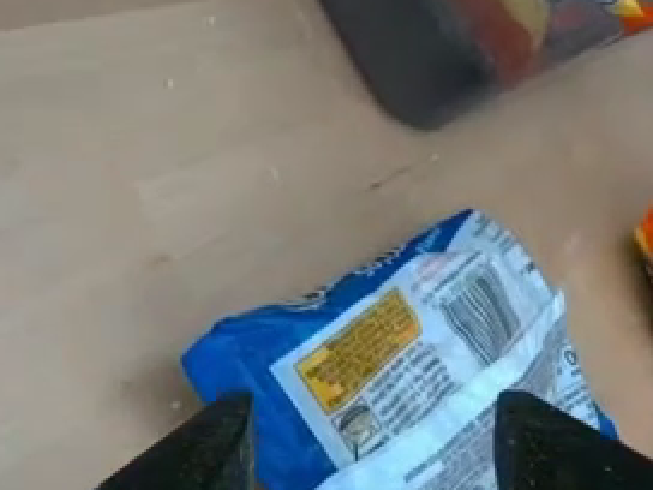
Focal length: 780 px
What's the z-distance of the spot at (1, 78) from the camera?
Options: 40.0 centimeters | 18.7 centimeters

18.7 centimeters

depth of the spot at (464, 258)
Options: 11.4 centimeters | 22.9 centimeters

22.9 centimeters

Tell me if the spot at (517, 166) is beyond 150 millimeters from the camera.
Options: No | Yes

Yes

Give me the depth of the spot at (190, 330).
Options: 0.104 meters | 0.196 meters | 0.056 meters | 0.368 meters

0.196 meters

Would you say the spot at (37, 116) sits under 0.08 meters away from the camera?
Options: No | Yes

No

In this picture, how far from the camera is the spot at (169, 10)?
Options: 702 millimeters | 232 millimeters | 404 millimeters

232 millimeters

